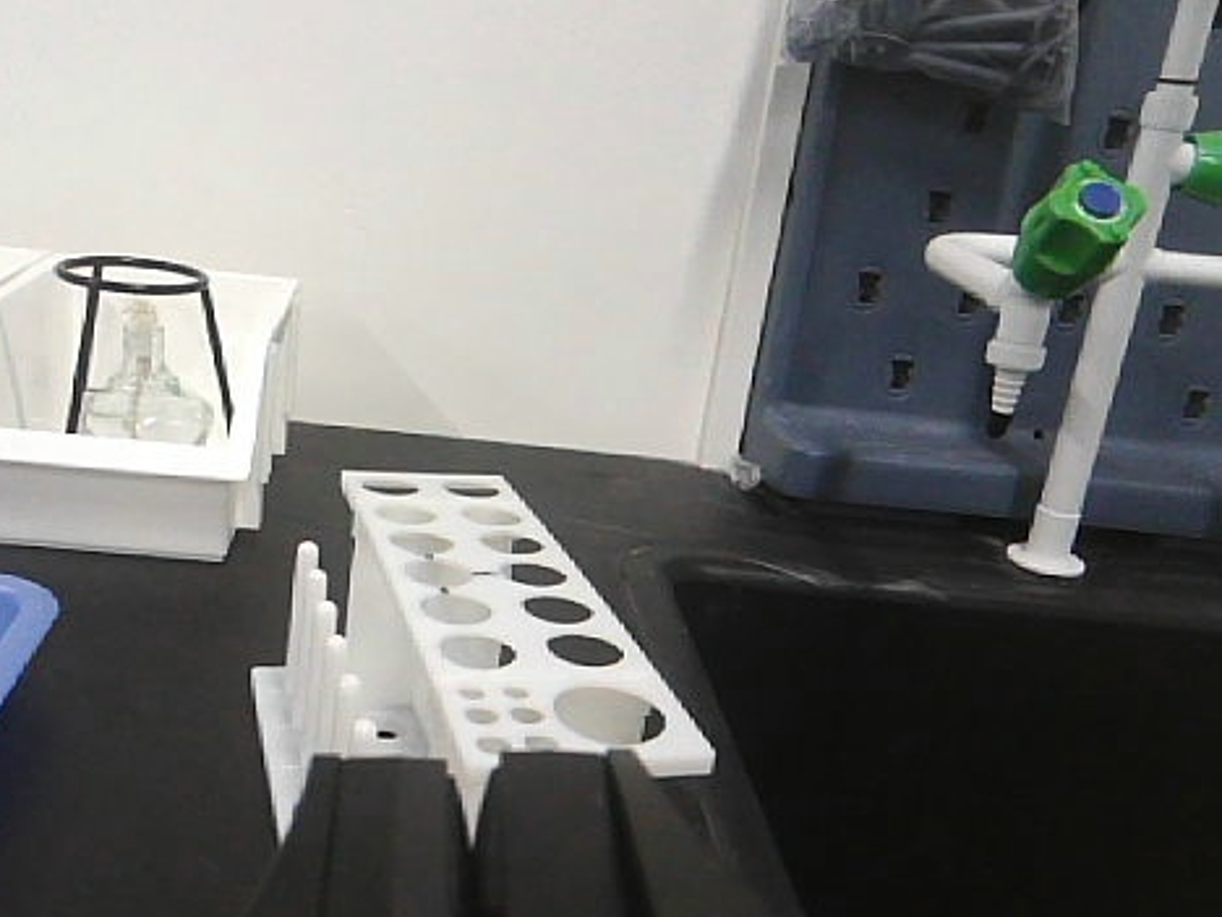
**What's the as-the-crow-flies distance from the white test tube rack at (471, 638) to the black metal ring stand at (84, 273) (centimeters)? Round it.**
In the real scene, the white test tube rack at (471, 638) and the black metal ring stand at (84, 273) are separated by 42 cm, point to point.

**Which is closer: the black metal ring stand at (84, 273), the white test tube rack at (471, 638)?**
The nearer to the camera, of the black metal ring stand at (84, 273) and the white test tube rack at (471, 638), is the white test tube rack.

